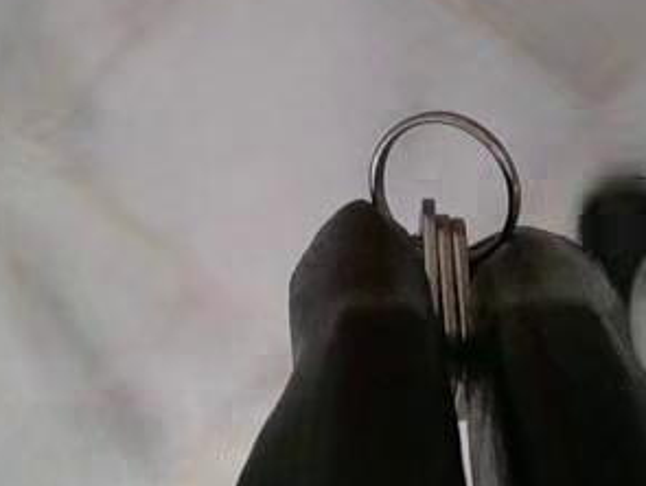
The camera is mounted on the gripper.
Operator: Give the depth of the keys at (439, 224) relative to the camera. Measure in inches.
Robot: Around 3.8 in.
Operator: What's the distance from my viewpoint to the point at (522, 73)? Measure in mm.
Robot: Around 619 mm.
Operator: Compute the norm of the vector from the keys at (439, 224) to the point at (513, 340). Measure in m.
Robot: Around 0.027 m.
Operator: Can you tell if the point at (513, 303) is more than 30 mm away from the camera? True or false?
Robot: True.
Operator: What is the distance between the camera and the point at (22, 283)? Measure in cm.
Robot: Around 76.0 cm.
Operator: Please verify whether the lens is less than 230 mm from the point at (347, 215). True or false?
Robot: True.
